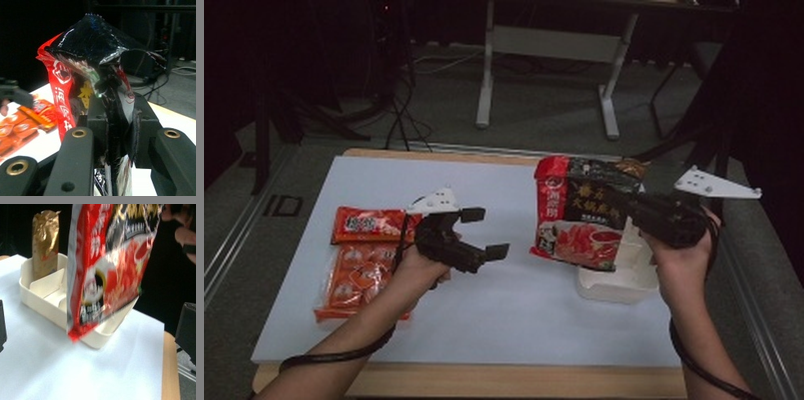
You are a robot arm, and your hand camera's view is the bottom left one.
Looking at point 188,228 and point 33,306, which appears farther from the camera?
point 33,306

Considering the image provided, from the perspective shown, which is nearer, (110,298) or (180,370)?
(110,298)

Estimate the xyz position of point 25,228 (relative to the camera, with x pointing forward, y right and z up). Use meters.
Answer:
(1.190, -0.508, 0.522)

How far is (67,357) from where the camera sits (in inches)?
12.29

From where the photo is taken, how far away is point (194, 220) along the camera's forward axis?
0.262 meters

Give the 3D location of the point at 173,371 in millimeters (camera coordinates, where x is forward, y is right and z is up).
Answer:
(388, 154, -145)

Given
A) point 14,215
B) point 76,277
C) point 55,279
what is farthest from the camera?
point 14,215

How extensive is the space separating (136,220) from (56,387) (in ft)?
0.811

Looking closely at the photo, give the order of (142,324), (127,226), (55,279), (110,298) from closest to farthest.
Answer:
(127,226) → (110,298) → (55,279) → (142,324)

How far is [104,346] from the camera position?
366mm

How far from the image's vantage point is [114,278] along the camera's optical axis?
7.84 inches

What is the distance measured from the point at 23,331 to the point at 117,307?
0.632ft

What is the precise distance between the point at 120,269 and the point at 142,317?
33.2 cm

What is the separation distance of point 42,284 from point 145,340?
10.70 inches

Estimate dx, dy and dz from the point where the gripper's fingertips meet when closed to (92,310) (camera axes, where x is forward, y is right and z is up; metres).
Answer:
(0.076, 0.000, -0.002)

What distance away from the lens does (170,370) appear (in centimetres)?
38.7

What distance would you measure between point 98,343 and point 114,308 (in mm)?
128

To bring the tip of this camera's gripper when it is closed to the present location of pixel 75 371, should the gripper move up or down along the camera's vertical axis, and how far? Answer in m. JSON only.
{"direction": "down", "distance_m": 0.109}

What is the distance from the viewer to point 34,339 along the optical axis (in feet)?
1.040

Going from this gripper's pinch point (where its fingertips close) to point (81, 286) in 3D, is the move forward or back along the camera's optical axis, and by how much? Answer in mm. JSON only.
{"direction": "forward", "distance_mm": 47}

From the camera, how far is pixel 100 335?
0.317 metres

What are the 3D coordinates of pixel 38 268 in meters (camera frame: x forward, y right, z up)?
(0.366, -0.128, 0.071)

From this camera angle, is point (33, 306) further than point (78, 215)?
Yes

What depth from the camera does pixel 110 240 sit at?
0.532 ft

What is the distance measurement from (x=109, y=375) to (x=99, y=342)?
0.197 feet

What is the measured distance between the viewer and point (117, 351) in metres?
0.368

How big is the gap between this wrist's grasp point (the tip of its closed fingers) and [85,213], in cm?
7.0
